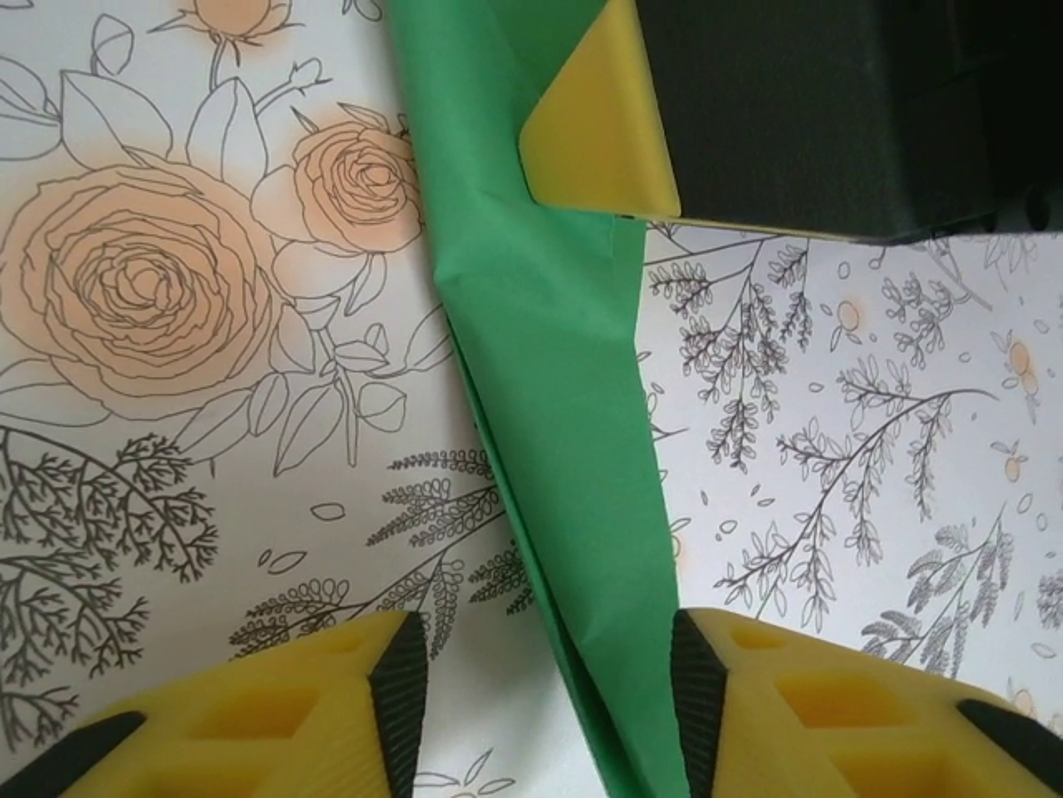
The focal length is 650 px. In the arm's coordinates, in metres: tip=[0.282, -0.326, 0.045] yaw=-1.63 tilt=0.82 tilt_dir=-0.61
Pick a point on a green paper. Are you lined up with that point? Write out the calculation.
Green paper: at (537, 283)
Going straight down, the gripper lands at: (471, 619)
Offset right in the picture ≈ 0.008 m
Offset up in the picture ≈ 0.064 m
Picture right, in the arm's axes = (cos(yaw), sin(yaw)) = (cos(-1.63), sin(-1.63)) = (-0.059, -0.998)
Picture up, in the arm's axes = (-sin(yaw), cos(yaw)) = (0.998, -0.059)
Move = offset right · picture right + offset up · picture up = 0.008 · (-0.059, -0.998) + 0.064 · (0.998, -0.059) = (0.063, -0.012) m
New position = tip + move = (0.282, -0.326) + (0.063, -0.012) = (0.345, -0.338) m
Distance to move = √(0.063² + (-0.012)²) = 0.064 m
Lined up (within 0.02 m)? 0.064 ≥ 0.02, so no
